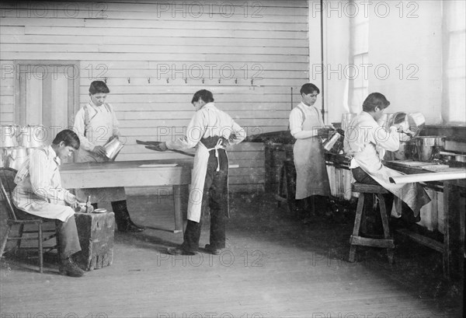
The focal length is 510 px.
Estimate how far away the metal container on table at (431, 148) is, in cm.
478.5
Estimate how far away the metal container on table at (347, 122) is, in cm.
679.7
